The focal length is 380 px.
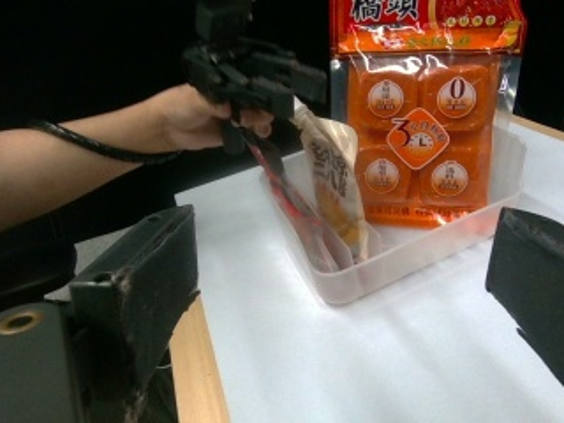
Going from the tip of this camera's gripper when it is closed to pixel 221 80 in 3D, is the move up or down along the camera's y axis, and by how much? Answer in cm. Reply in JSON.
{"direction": "up", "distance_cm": 11.8}

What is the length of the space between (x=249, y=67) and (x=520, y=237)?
0.329m

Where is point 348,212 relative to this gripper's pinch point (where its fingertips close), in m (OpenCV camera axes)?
(0.042, -0.006, 0.217)

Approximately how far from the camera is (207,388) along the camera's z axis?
32.1 cm

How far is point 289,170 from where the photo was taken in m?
0.424

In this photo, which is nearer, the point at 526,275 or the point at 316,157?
the point at 526,275

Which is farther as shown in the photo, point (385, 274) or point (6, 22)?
point (6, 22)

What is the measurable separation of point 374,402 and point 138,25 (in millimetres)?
954

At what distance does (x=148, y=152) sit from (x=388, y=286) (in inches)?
11.67

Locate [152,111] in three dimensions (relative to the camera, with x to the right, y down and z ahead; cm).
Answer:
(-13.8, -10.7, 41.9)

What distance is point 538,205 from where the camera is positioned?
39.9 centimetres

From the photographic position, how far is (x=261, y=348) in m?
0.335

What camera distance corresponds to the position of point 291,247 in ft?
1.408

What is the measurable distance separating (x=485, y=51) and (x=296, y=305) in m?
0.300

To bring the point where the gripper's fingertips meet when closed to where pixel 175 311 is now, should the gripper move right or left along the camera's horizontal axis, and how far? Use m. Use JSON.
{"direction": "left", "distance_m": 0.038}

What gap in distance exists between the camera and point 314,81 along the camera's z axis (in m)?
0.322

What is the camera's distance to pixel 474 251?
36.7 cm

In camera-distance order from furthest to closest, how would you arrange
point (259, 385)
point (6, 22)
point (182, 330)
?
point (6, 22), point (182, 330), point (259, 385)

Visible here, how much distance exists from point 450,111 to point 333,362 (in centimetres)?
25.8

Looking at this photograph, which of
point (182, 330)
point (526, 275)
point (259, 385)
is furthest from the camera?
point (182, 330)

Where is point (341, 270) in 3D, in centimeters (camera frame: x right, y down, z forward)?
(5.3, 5.3, 34.3)

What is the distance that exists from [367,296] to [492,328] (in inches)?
4.18

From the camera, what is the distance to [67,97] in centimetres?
97.3

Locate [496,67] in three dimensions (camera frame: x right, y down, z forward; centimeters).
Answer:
(20.4, -13.7, 35.2)

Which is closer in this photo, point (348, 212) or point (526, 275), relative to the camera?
point (526, 275)

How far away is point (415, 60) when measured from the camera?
369 mm

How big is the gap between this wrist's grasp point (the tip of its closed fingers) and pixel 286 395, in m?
0.228
